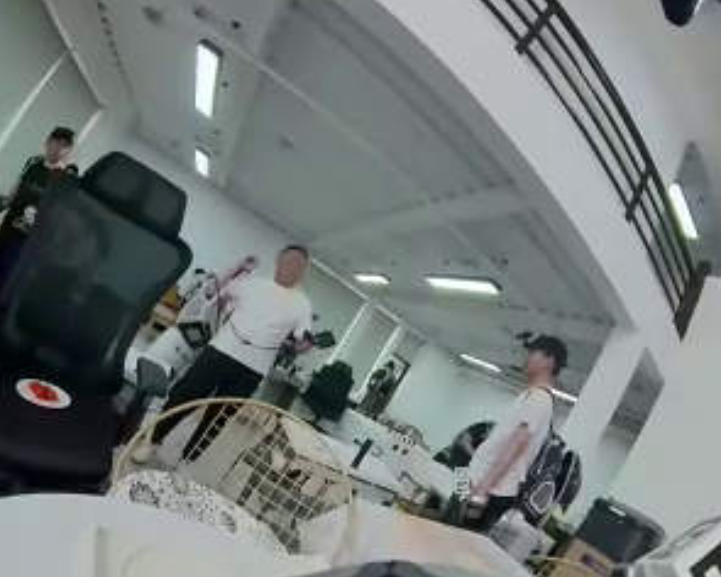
### From this vantage point, how far off is the spot at pixel [438, 553]?
(A) 0.75 meters (B) 0.39 meters
A

### Does the spot at pixel [301, 106] lie beyond 1.5 meters of the camera?
(A) No (B) Yes
B

### Check if the spot at pixel [318, 108] is closer to camera than the spot at pixel [397, 336].
(A) Yes (B) No
A

### Find the depth of the spot at pixel [431, 473].
(A) 2.61 meters (B) 1.27 meters (C) 0.62 meters
A

### the spot at pixel [458, 101] or the spot at pixel [426, 169] nearer to camera
(A) the spot at pixel [426, 169] (B) the spot at pixel [458, 101]
B

### how far is it the spot at pixel [318, 108] to the spot at pixel [438, 553]
(A) 1.45 meters (B) 5.32 meters (C) 2.78 meters
C

